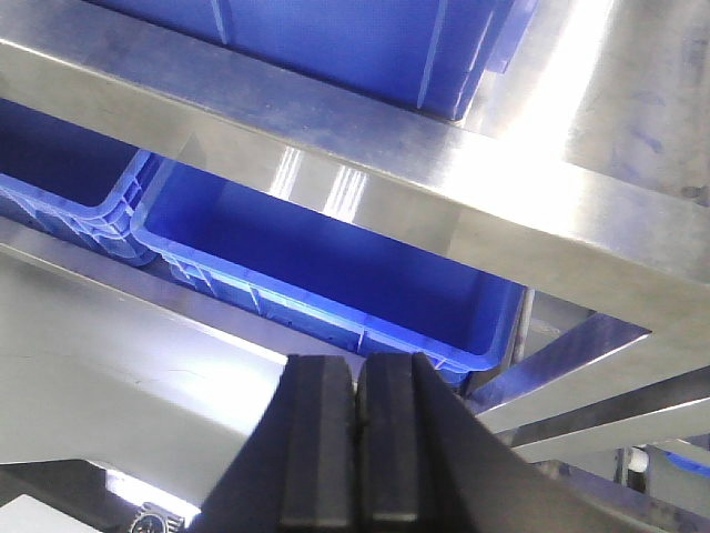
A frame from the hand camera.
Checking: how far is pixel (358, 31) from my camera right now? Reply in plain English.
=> Maybe 239 millimeters.
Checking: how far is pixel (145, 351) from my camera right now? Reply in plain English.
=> Maybe 1029 millimeters.
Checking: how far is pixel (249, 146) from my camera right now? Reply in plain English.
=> Maybe 264 millimeters.
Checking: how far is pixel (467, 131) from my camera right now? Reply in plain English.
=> Maybe 255 millimeters.
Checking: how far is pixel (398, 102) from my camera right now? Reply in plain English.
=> Maybe 268 millimeters.
